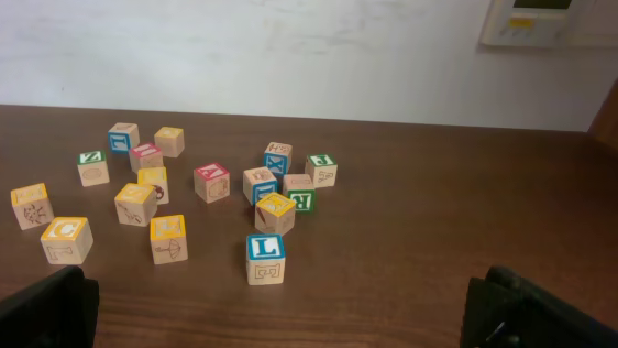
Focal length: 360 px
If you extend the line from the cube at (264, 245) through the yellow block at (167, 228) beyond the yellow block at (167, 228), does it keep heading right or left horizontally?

left

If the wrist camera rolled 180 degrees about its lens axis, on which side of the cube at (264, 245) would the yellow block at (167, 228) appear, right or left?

right

